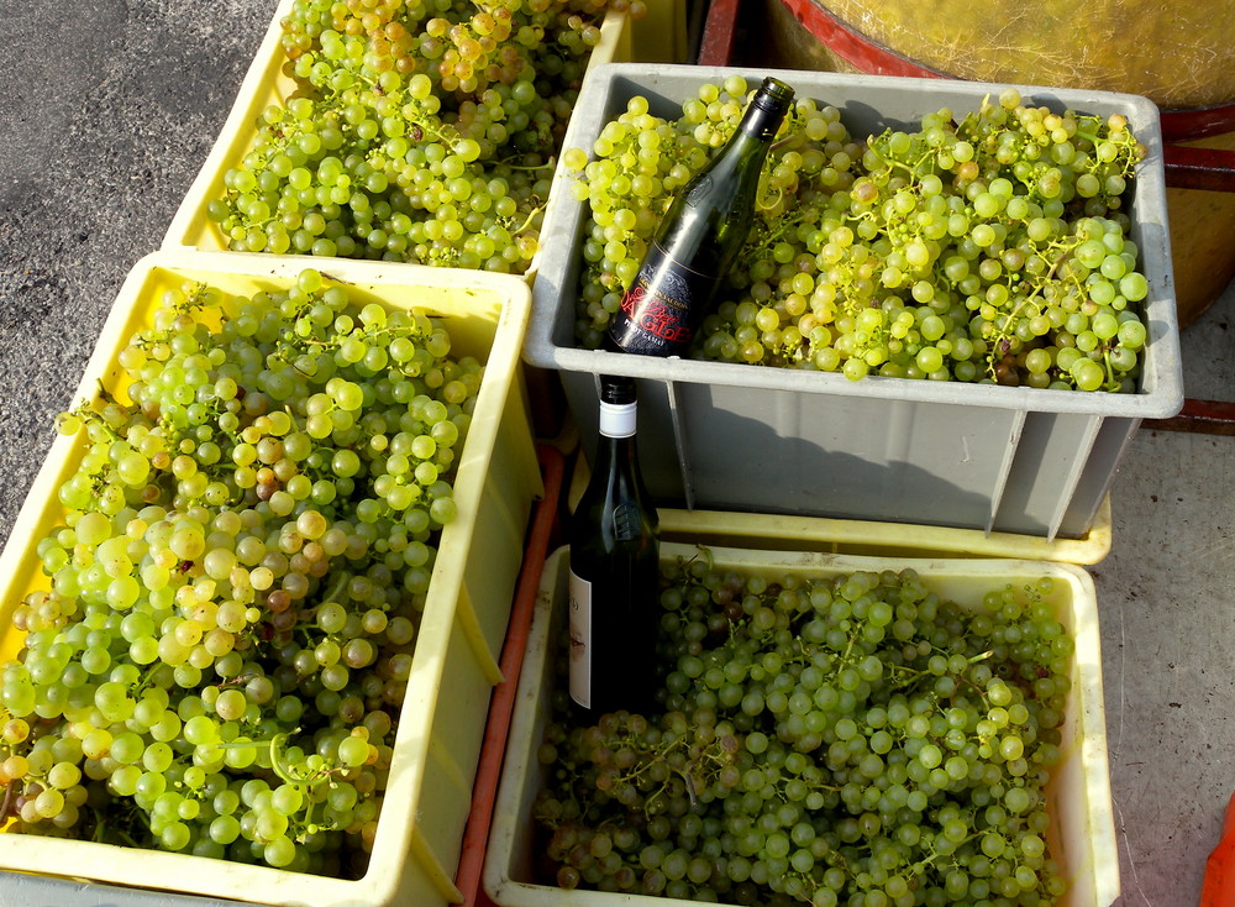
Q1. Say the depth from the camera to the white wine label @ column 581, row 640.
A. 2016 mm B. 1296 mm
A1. B

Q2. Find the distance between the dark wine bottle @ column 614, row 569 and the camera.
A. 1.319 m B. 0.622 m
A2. A

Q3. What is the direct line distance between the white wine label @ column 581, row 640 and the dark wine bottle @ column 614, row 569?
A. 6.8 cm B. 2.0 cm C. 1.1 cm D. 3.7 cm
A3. A

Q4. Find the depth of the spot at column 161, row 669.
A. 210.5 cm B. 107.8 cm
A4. B

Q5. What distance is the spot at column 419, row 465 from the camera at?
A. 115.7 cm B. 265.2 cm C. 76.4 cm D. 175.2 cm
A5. A

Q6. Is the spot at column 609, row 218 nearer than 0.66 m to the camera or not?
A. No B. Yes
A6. A

